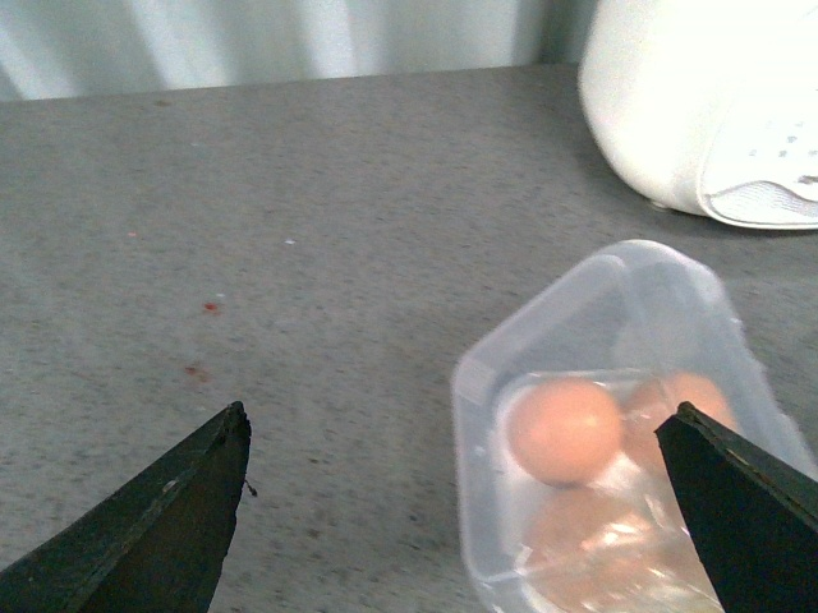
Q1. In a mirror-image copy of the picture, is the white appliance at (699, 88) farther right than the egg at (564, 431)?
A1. no

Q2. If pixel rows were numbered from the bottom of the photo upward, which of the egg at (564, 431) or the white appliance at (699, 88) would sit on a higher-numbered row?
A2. the white appliance

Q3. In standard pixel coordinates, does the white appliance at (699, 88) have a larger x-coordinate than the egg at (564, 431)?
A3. yes

